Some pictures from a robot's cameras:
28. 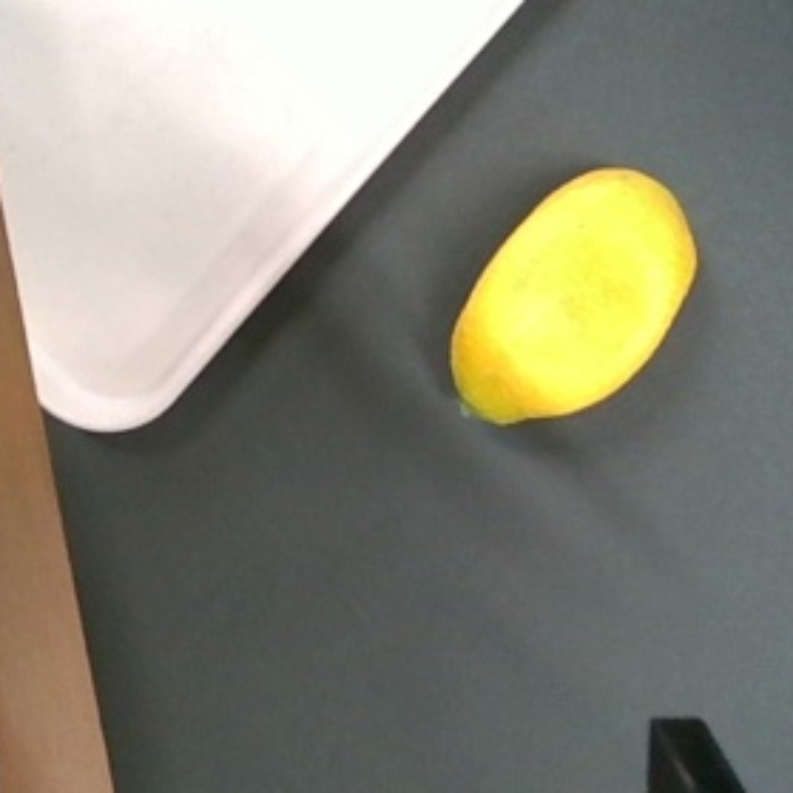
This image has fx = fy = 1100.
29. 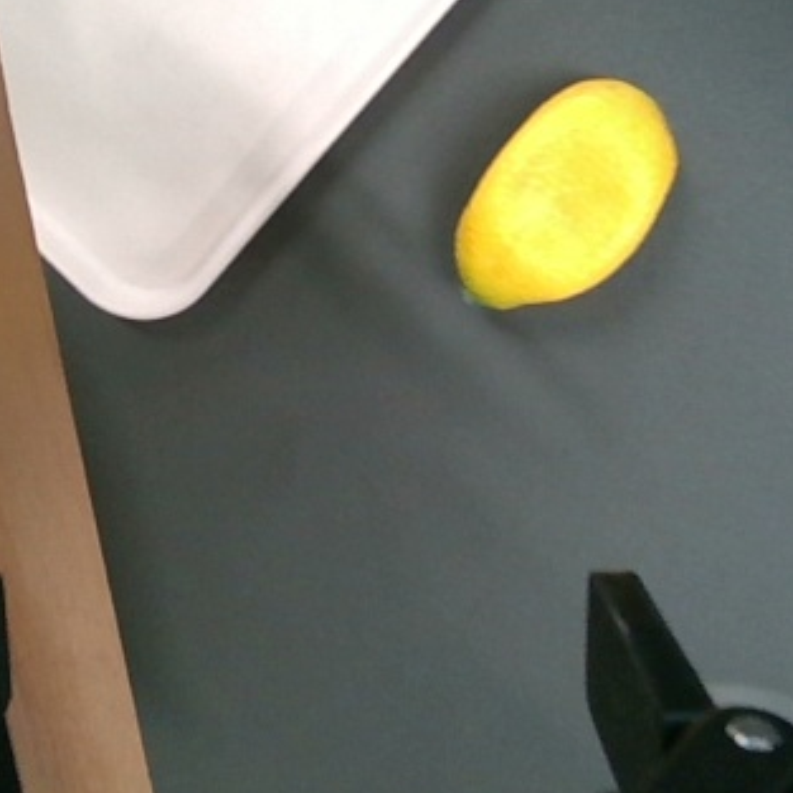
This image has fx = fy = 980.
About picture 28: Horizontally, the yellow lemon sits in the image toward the right.
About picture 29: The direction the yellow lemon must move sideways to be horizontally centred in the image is left.
